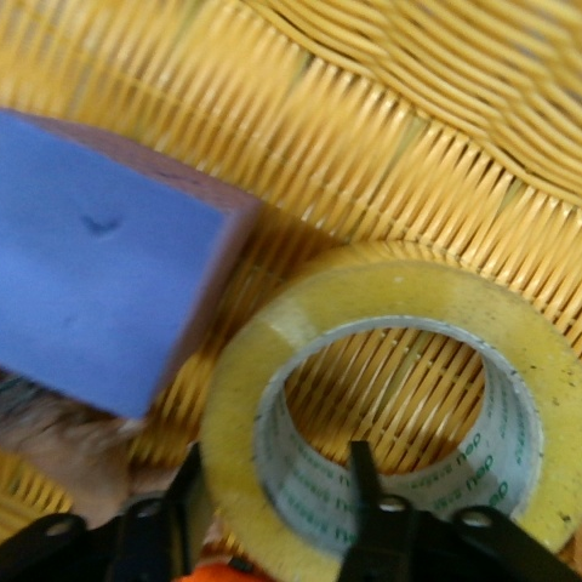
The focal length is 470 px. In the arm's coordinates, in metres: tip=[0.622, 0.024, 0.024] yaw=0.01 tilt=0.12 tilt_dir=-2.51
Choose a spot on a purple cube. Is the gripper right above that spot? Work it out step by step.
Purple cube: at (81, 261)
Going straight down, the gripper lands at: (283, 463)
Error right in the image ≈ -0.039 m
Error up in the image ≈ 0.076 m
Image right, in the arm's axes = (cos(yaw), sin(yaw)) = (cos(0.01), sin(0.01)) = (1.000, 0.010)
Image up, in the arm's axes = (-sin(yaw), cos(yaw)) = (-0.010, 1.000)
Move = error right × image right + error up × image up = -0.039 × (1.000, 0.010) + 0.076 × (-0.010, 1.000) = (-0.040, 0.076) m
Goal = tip + move = (0.622, 0.024) + (-0.040, 0.076) = (0.582, 0.100) m
Distance to move = √((-0.040)² + 0.076²) = 0.086 m
Lined up (within 0.02 m)? 0.086 ≥ 0.02, so no
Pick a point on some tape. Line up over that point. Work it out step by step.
Tape: at (404, 412)
Going straight down, the gripper lands at: (283, 463)
Error right in the image ≈ 0.044 m
Error up in the image ≈ 0.011 m
Image right, in the arm's axes = (cos(yaw), sin(yaw)) = (cos(0.01), sin(0.01)) = (1.000, 0.010)
Image up, in the arm's axes = (-sin(yaw), cos(yaw)) = (-0.010, 1.000)
Move = error right × image right + error up × image up = 0.044 × (1.000, 0.010) + 0.011 × (-0.010, 1.000) = (0.044, 0.011) m
Goal = tip + move = (0.622, 0.024) + (0.044, 0.011) = (0.666, 0.035) m
Distance to move = √(0.044² + 0.011²) = 0.045 m
Lined up before moving (within 0.02 m)? 0.045 ≥ 0.02, so no
